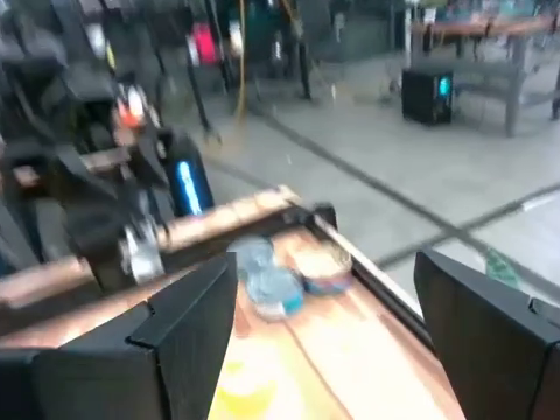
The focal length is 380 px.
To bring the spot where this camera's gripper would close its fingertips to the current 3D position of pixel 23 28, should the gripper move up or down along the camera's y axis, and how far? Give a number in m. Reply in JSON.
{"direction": "up", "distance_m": 0.223}

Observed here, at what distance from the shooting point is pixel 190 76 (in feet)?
13.953

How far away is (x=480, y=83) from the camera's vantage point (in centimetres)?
332.4

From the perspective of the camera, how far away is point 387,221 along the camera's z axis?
2.296 meters

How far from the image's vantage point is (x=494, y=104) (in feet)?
11.765

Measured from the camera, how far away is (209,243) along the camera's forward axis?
757 mm

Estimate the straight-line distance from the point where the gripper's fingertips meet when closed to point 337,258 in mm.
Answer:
505

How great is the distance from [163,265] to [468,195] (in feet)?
7.265

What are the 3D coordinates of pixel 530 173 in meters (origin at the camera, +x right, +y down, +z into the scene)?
(1.708, -0.252, 2.491)

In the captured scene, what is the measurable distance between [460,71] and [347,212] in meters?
1.891

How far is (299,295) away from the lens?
57.2 centimetres

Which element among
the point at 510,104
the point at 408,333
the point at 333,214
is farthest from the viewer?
the point at 510,104

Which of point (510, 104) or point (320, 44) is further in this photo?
point (320, 44)

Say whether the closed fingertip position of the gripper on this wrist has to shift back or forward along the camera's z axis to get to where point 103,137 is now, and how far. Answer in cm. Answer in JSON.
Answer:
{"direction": "forward", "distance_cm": 32.7}

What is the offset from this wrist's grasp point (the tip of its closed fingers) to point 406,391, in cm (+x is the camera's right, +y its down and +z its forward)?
(13.2, 19.4, 32.8)

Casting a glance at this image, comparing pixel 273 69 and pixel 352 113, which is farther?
pixel 273 69

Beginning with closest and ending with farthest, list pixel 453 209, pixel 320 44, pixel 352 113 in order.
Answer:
pixel 453 209 < pixel 352 113 < pixel 320 44

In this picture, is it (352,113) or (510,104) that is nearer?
(510,104)

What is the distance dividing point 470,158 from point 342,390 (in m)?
2.815

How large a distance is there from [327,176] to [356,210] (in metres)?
0.581

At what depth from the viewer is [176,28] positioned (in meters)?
4.261

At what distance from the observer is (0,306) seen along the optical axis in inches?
24.32

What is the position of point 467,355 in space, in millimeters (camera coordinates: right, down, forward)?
(40, 31, 79)

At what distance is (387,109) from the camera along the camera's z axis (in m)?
4.143

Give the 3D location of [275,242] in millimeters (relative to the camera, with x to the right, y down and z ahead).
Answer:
(-7, 62, 746)

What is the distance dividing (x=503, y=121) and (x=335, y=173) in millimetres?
1672

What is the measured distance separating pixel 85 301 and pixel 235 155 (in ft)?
10.169
